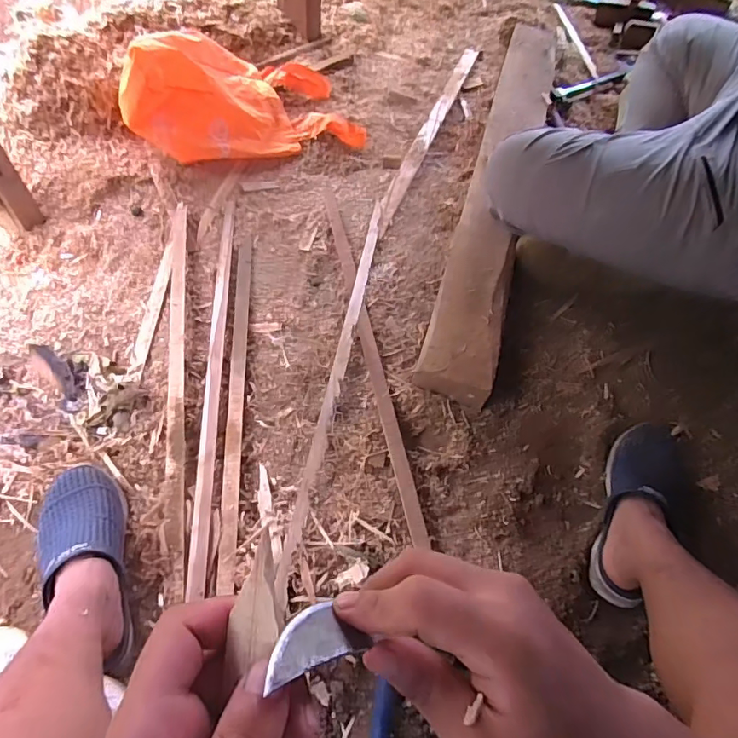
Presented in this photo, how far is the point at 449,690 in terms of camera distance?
0.684 feet

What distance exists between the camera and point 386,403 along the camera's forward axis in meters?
0.79

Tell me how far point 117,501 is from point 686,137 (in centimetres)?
96.0

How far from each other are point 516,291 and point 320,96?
0.76 metres

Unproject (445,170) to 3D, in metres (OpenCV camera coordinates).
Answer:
(0.173, -0.448, 1.133)

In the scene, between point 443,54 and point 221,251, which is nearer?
point 221,251

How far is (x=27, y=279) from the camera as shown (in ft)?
3.01

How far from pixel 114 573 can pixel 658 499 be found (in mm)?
687

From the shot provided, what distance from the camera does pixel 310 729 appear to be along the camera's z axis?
0.19 m

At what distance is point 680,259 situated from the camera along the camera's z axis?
747mm

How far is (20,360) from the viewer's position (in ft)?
2.70

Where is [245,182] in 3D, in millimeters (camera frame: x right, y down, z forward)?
(-266, -400, 1076)

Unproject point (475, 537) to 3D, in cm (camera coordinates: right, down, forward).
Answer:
(14.9, 23.7, 70.5)

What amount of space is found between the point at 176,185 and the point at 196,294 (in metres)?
0.28

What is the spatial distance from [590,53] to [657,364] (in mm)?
976

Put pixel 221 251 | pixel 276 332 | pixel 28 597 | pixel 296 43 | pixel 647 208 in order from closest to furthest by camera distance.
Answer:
1. pixel 28 597
2. pixel 647 208
3. pixel 276 332
4. pixel 221 251
5. pixel 296 43

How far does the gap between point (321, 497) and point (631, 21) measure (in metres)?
1.52

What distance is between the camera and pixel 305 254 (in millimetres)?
968

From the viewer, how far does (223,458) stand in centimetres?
74.2

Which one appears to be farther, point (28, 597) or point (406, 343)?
point (406, 343)

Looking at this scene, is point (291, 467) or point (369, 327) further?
point (369, 327)

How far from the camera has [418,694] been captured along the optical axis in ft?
0.69

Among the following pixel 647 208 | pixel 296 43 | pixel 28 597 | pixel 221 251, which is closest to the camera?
pixel 28 597
